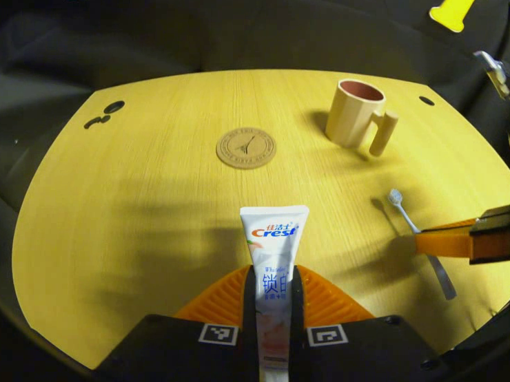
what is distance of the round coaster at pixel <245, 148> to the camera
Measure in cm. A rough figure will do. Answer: Its depth is about 32 cm.
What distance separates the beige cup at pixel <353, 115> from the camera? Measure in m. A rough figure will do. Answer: The depth is 0.29 m.
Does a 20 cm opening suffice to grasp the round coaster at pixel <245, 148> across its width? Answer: Yep
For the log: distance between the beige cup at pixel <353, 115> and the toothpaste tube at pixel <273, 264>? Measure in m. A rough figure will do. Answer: 0.25 m
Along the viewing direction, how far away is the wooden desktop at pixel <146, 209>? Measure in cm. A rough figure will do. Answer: Roughly 24 cm.
